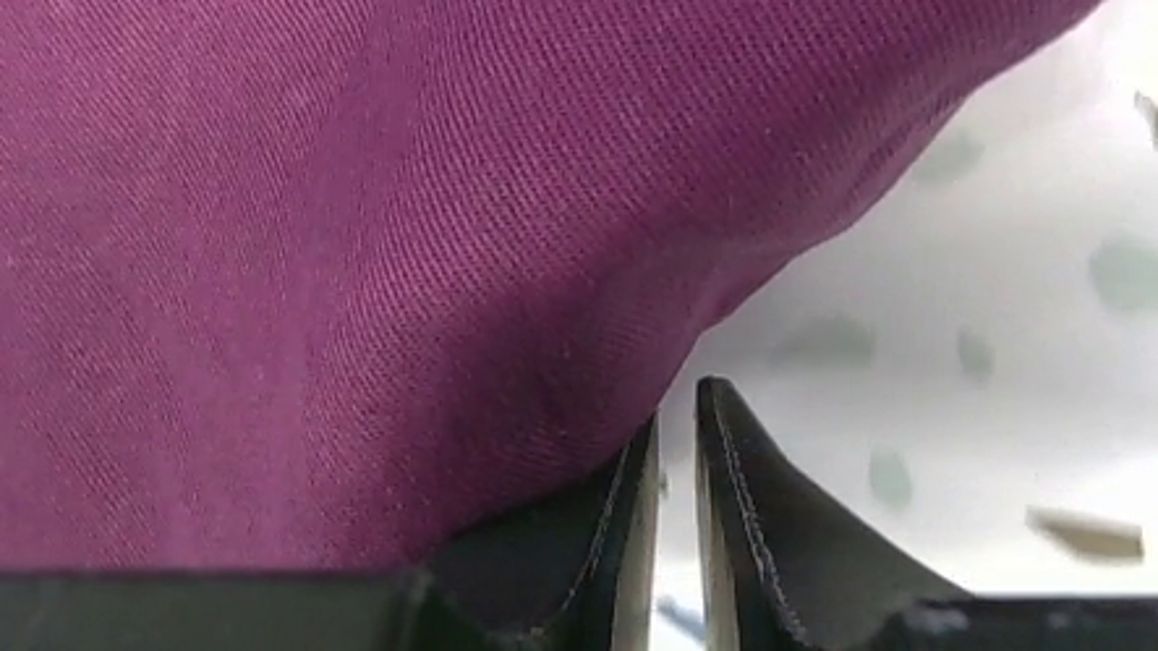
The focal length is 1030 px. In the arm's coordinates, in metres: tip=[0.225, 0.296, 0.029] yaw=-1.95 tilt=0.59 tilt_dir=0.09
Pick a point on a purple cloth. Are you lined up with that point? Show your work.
Purple cloth: at (299, 35)
Where the gripper would land: (707, 353)
Error right in the picture ≈ -0.044 m
Error up in the picture ≈ 0.054 m
Picture right, in the arm's axes = (cos(yaw), sin(yaw)) = (cos(-1.95), sin(-1.95)) = (-0.370, -0.929)
Picture up, in the arm's axes = (-sin(yaw), cos(yaw)) = (0.929, -0.370)
Move = error right × picture right + error up × picture up = -0.044 × (-0.370, -0.929) + 0.054 × (0.929, -0.370) = (0.066, 0.021) m
Target = tip + move = (0.225, 0.296) + (0.066, 0.021) = (0.291, 0.317) m
Distance to move = √(0.066² + 0.021²) = 0.069 m
Lined up (within 0.02 m)? 0.069 ≥ 0.02, so no
